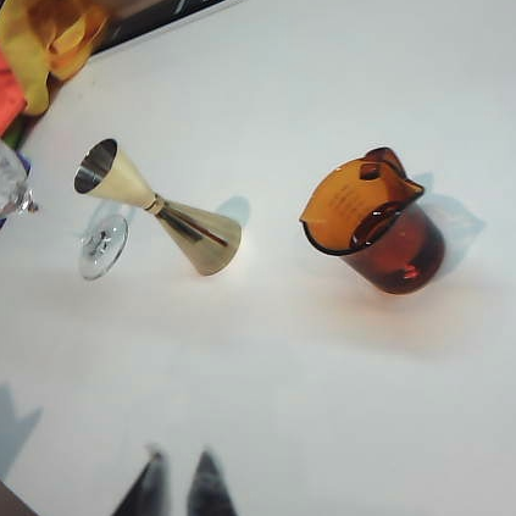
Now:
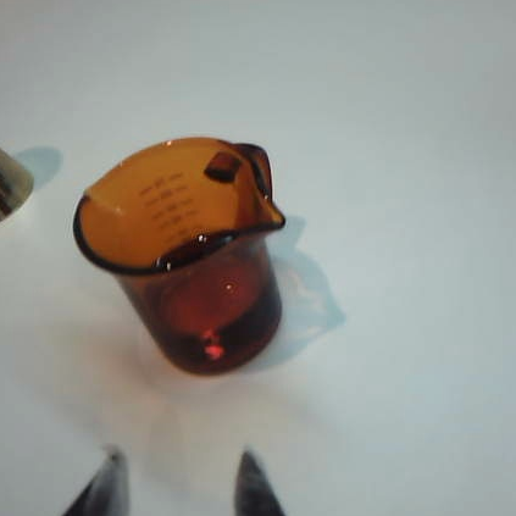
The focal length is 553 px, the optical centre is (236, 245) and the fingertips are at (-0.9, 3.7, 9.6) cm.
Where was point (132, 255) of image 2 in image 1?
[341, 241]
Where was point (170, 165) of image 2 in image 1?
[339, 183]
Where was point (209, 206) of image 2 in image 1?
[369, 196]
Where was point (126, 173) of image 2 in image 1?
[318, 199]
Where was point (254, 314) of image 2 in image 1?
[427, 244]
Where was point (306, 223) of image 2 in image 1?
[433, 174]
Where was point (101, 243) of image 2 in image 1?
[327, 243]
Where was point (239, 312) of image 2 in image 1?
[417, 246]
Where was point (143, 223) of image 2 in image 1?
[337, 221]
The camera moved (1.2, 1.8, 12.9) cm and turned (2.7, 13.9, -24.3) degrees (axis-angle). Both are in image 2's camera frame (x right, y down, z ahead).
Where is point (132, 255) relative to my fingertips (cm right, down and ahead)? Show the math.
Match in image 1: (341, 241)
Lens distortion: small
With the camera's turn undone = (341, 241) rotated by (-2.7, -13.9, 24.3) degrees = (197, 281)
Shift in x = 197 - 132 = 65 px
Pixels from centre = 197 - 236 = -39 px
Depth = (focal length · move right - pixels from centre · move ahead) / shift = (553 · 1.2 - (-39) · 12.9) / 65 = (663.6 - (-503.1)) / 65 = 1166.7 / 65 = 17.9 cm
Right of the camera = (x - centre x) · depth / focal length = (132 - 236) · 17.9 / 553 = -3.4 cm
Down from the camera = (y - centre y) · depth / focal length = (255 - 245) · 17.9 / 553 = 0.3 cm
Offset = (right, down, depth) - fingertips = (-3.4, 0.3, 17.9) - (-0.9, 3.7, 9.6) = (-2.5, -3.4, 8.3) cm
Would the fingertips close on that exact spot? no
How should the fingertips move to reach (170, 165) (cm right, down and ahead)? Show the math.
Match in image 1: (339, 183)
Lens distortion: small
With the camera's turn undone = (339, 183) rotated by (-2.7, -13.9, 24.3) degrees = (218, 229)
Shift in y = 229 - 165 = 64 px
Pixels from centre = 229 - 245 = -16 px
Depth = (focal length · move down - pixels from centre · move ahead) / shift = (553 · 1.8 - (-16) · 12.9) / 64 = (995.4 - (-206.4)) / 64 = 1201.8 / 64 = 18.8 cm
Right of the camera = (x - centre x) · depth / focal length = (170 - 236) · 18.8 / 553 = -2.2 cm
Down from the camera = (y - centre y) · depth / focal length = (165 - 245) · 18.8 / 553 = -2.7 cm
Offset = (right, down, depth) - fingertips = (-2.2, -2.7, 18.8) - (-0.9, 3.7, 9.6) = (-1.3, -6.4, 9.2) cm
Would the fingertips close on that exact spot? no
